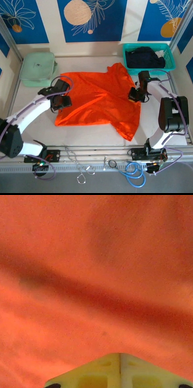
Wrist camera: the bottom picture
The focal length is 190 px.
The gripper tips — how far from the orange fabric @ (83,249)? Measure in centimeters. approximately 7.9 centimeters
